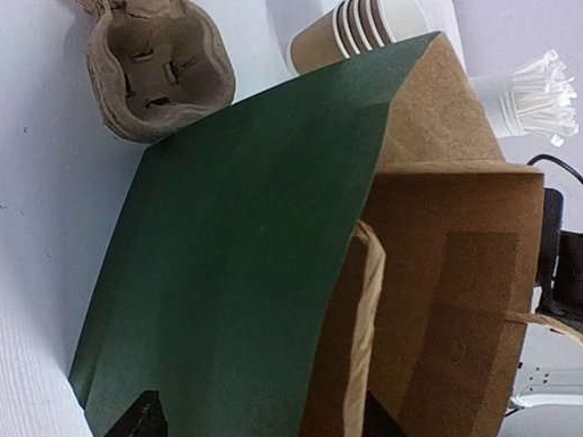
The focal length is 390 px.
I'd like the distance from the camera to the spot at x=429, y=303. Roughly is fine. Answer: Approximately 174 millimetres
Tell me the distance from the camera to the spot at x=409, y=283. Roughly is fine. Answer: Approximately 179 millimetres
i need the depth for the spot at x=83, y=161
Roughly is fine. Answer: Approximately 274 millimetres
